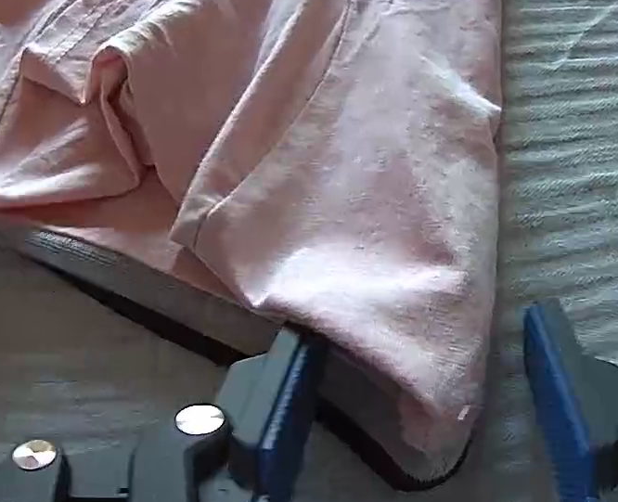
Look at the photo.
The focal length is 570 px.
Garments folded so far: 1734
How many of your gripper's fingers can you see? Two fingers
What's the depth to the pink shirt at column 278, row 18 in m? That's 0.156 metres.
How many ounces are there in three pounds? There are 48 ounces in three pounds.
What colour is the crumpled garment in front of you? The garment is pink.
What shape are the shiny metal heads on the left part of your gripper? They are round.
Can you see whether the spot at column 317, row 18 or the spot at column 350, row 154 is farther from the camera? It's the spot at column 317, row 18.
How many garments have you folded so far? I have folded 1734 garments so far.
